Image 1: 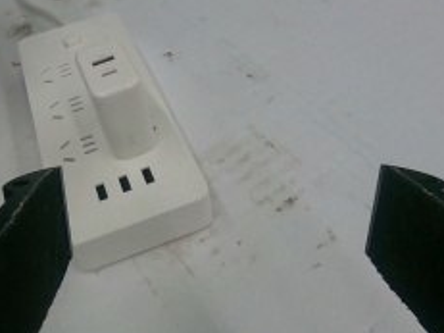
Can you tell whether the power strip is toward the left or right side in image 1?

left

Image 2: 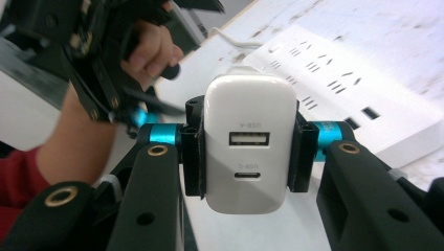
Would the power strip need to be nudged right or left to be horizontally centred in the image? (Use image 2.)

left

